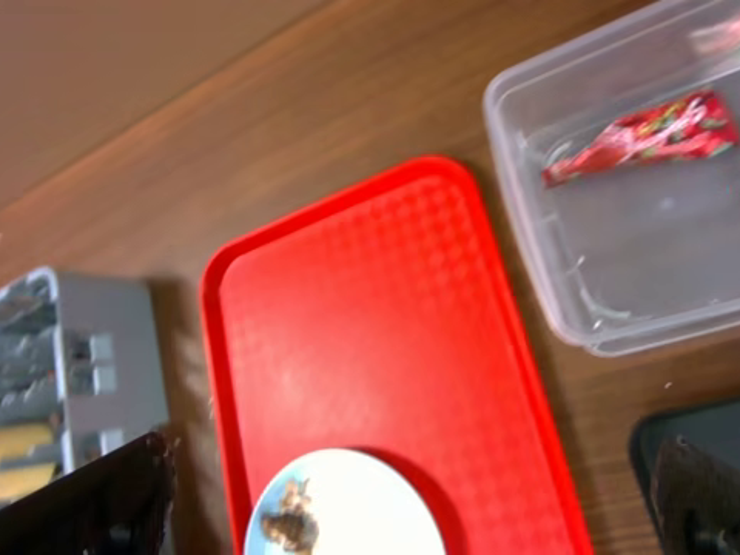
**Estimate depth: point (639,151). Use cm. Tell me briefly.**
Somewhere near 35.7 centimeters.

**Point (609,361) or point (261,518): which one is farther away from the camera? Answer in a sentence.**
Point (261,518) is farther.

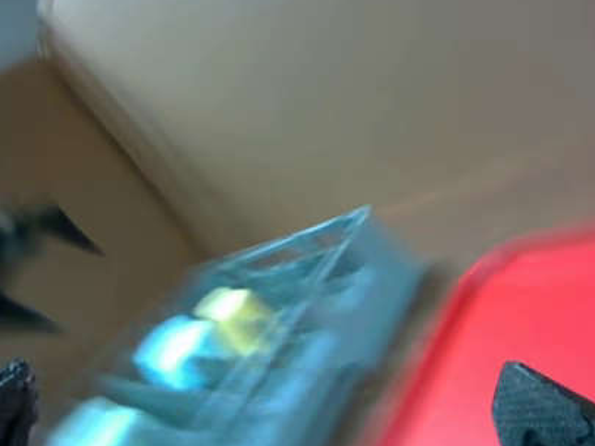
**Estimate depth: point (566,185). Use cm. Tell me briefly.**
Somewhere near 51.1 centimeters.

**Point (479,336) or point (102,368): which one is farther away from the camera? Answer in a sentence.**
Point (102,368) is farther.

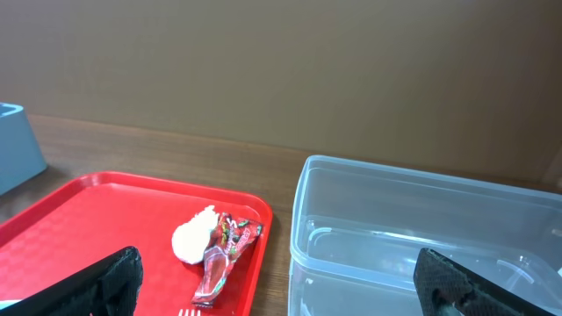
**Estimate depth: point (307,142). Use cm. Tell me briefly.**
Somewhere near 60.8 centimeters.

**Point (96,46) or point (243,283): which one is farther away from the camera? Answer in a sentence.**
Point (96,46) is farther.

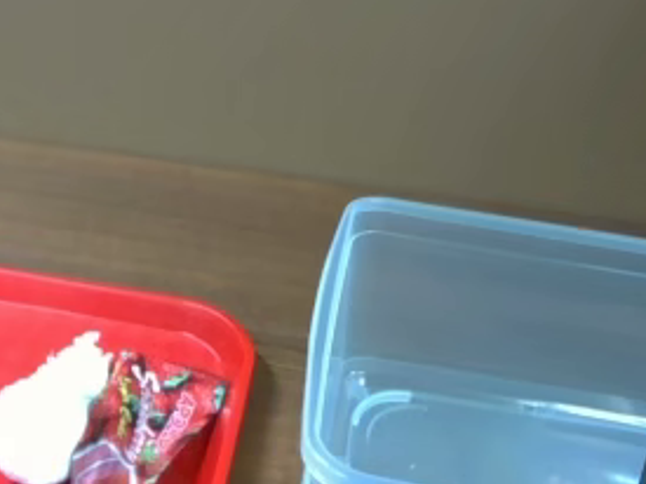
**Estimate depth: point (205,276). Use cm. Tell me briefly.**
Somewhere near 47.7 centimeters.

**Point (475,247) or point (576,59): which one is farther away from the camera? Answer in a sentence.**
Point (576,59) is farther.

